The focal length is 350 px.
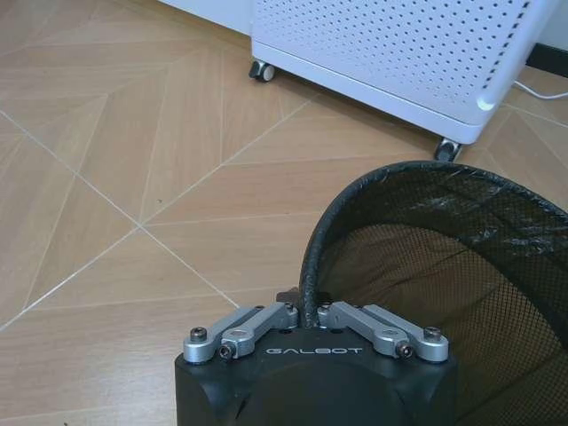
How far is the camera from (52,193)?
64.9cm

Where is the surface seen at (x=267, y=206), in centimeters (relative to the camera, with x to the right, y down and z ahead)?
(-3.1, -2.1, 63.8)

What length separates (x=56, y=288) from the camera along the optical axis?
1.724ft

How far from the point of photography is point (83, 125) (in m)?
0.784

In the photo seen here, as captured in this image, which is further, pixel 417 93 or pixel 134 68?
pixel 134 68

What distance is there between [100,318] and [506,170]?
2.590 ft

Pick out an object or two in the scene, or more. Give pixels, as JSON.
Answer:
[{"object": "trash bin", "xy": [444, 267]}]

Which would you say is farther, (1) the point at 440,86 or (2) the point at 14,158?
(2) the point at 14,158

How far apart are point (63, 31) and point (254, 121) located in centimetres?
77.9

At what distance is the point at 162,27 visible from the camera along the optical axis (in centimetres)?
111.7

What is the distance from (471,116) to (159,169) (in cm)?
60.3

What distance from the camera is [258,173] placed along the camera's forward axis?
27.25 inches

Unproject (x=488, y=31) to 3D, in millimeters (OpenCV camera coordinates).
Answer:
(314, -287, 531)

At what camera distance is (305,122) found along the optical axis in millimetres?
799

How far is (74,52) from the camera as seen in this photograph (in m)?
1.003

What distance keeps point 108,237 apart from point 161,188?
132mm

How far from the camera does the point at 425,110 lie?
680 millimetres

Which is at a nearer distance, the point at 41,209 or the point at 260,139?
the point at 41,209
